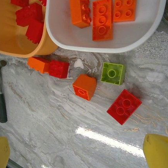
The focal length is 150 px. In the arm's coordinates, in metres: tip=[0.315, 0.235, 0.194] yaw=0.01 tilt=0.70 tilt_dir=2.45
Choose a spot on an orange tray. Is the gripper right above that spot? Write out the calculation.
Orange tray: at (0, 34)
Where the gripper would land: (132, 106)
Offset right in the picture ≈ -0.272 m
Offset up in the picture ≈ 0.147 m
Picture right, in the arm's axes = (cos(yaw), sin(yaw)) = (cos(0.01), sin(0.01)) = (1.000, 0.010)
Picture up, in the arm's axes = (-sin(yaw), cos(yaw)) = (-0.010, 1.000)
Move = offset right * picture right + offset up * picture up = -0.272 * (1.000, 0.010) + 0.147 * (-0.010, 1.000) = (-0.273, 0.144) m
New position = tip + move = (0.315, 0.235) + (-0.273, 0.144) = (0.042, 0.379) m
Length of the move = sqrt((-0.273)^2 + 0.144^2) = 0.309 m
Lined up (within 0.02 m)? 0.309 >= 0.02, so no
